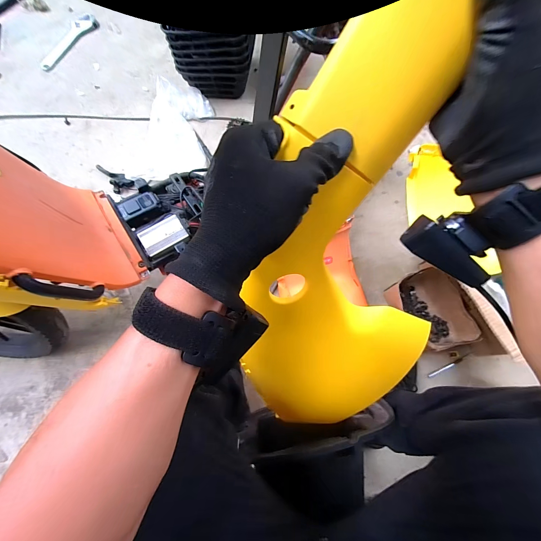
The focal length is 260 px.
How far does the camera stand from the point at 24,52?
107.8 cm

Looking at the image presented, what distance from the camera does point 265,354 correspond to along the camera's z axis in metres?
0.351

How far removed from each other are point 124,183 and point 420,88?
902 millimetres

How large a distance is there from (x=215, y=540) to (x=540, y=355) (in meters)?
0.355

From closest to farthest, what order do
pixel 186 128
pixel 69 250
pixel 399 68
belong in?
1. pixel 399 68
2. pixel 69 250
3. pixel 186 128

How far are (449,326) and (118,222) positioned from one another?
89.6 centimetres

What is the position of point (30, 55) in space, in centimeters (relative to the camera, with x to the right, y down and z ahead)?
(-98.2, -88.0, 107.4)

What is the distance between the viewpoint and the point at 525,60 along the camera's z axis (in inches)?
5.56

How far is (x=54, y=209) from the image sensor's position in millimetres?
460

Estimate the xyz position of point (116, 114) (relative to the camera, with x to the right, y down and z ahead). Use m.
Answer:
(-0.576, -0.583, 0.975)

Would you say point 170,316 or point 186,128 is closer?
point 170,316

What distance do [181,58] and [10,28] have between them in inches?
36.64

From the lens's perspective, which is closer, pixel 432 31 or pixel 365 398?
pixel 432 31

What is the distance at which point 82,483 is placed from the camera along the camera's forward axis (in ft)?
0.434

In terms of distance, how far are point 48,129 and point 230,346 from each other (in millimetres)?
1185

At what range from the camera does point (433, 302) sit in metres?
0.744

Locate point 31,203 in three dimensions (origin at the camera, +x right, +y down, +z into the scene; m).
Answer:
(-0.386, -0.108, 0.421)

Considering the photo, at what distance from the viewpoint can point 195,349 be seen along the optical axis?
16.1cm

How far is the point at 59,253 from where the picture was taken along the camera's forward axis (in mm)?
448

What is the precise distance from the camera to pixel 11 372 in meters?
0.678

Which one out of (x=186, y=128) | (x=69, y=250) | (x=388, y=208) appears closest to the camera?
(x=69, y=250)

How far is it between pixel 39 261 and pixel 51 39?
1318 millimetres

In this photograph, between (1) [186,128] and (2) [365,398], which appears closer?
(2) [365,398]
